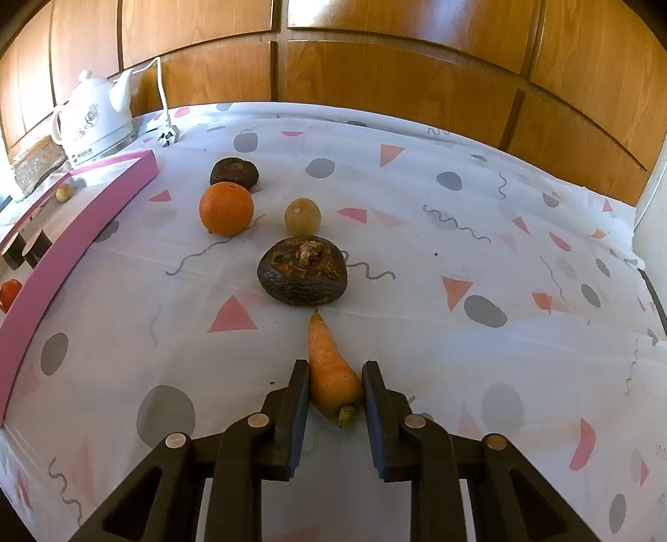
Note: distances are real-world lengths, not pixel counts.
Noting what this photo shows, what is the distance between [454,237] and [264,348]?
16.8cm

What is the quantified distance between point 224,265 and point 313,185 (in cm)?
11.9

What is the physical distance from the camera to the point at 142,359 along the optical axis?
11.0cm

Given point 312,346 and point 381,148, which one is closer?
point 312,346

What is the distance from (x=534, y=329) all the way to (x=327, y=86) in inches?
16.51

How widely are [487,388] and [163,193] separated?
29.9 cm

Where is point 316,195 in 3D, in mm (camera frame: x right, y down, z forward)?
(-14, -65, 229)

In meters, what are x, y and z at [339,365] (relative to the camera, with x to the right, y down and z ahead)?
(0.002, 0.039, 0.108)

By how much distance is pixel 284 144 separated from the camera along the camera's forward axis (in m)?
0.276

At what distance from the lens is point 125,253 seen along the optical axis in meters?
0.161

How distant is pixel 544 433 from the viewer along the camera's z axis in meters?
0.096

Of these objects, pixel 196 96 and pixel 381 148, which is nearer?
pixel 381 148

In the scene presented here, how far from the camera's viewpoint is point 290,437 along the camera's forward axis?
0.068m

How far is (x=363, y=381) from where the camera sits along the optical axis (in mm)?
104

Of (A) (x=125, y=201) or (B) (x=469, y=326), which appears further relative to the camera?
(A) (x=125, y=201)

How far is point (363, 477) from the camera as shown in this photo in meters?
0.086

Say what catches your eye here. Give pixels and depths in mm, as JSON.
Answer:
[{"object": "larger dark fruit", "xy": [301, 271], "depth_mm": 137}, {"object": "carrot", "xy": [331, 367], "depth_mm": 108}, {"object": "small round fruit", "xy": [301, 216], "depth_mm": 179}]

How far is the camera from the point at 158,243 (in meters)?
0.172
